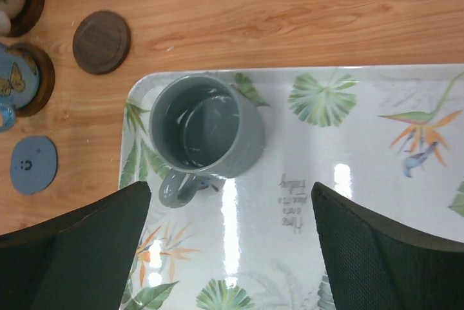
From the camera's view, to reach the grey-blue coaster located at column 33, row 168, which way must the grey cup travel horizontally?
Left

With a forward move of 20 cm, do the fingertips end up beyond where they'd be level with the grey-blue coaster located at column 33, row 168?
Yes

